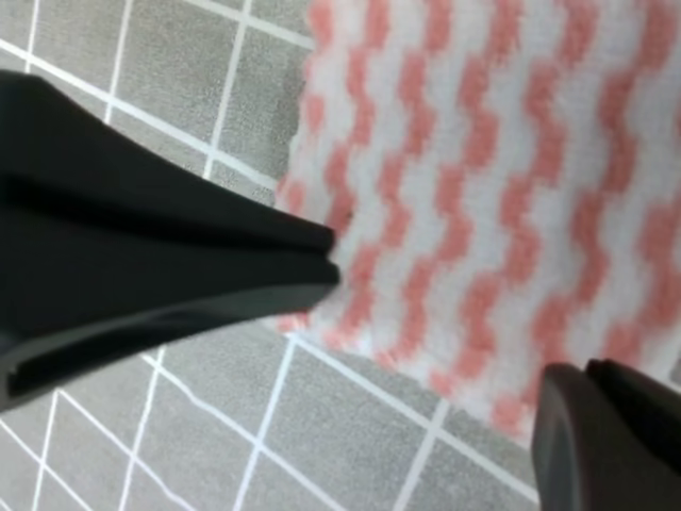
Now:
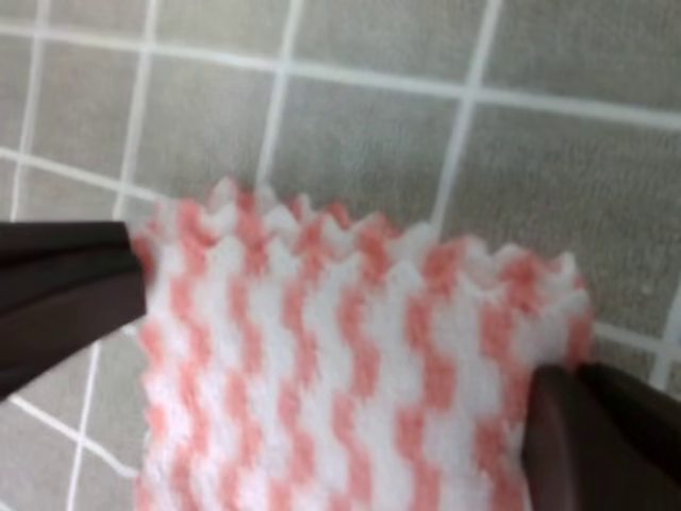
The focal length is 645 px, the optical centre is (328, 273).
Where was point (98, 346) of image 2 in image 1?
[238, 49]
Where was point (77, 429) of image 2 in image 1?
[207, 139]
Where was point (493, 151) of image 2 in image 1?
out of view
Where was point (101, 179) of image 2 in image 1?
out of view
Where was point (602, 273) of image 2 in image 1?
out of view
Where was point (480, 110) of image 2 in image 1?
out of view
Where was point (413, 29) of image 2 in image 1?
out of view
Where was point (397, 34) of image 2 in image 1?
out of view
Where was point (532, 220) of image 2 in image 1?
out of view
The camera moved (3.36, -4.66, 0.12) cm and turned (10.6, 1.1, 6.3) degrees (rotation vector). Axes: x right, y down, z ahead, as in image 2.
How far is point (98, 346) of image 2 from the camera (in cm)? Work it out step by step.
Same point in image 1: (238, 49)
Lens distortion: small
Corrected for the turn = (238, 49) rotated by (-10.6, -1.1, -6.3) degrees = (213, 187)
Disparity in y = 187 - 346 = -159 px
Pixels from centre = 187 - 273 = -86 px
Depth = (focal length · move down - pixels from centre · move ahead) / disparity = (645 · (-4.66) - (-86) · 0.12) / (-159) = (-3005.7 - (-10.32)) / (-159) = -2995.38 / (-159) = 18.8 cm
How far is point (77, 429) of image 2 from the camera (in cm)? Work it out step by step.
Same point in image 1: (207, 139)
Lens distortion: small
Corrected for the turn = (207, 139) rotated by (-10.6, -1.1, -6.3) degrees = (189, 274)
Disparity in y = 274 - 429 = -155 px
Pixels from centre = 274 - 273 = 1 px
Depth = (focal length · move down - pixels from centre · move ahead) / disparity = (645 · (-4.66) - 1 · 0.12) / (-155) = (-3005.7 - 0.12) / (-155) = -3005.82 / (-155) = 19.4 cm
